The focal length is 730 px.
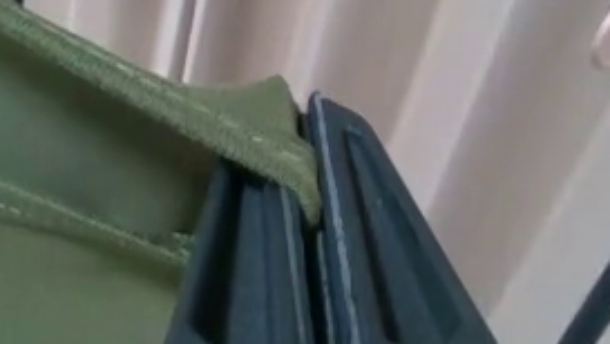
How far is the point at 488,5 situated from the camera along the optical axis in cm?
74.1

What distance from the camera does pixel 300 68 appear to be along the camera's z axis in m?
0.879

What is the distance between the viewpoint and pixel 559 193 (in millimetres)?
773

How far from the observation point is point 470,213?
84.6 cm

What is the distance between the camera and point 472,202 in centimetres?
83.8

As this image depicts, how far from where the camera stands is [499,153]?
79.8 cm

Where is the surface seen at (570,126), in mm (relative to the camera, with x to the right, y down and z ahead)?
(262, -46, 742)

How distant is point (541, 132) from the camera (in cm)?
76.2

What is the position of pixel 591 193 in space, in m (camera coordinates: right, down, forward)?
(0.285, 0.021, 0.754)

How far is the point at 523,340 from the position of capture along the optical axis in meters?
0.867

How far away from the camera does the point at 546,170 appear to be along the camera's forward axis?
0.774 metres
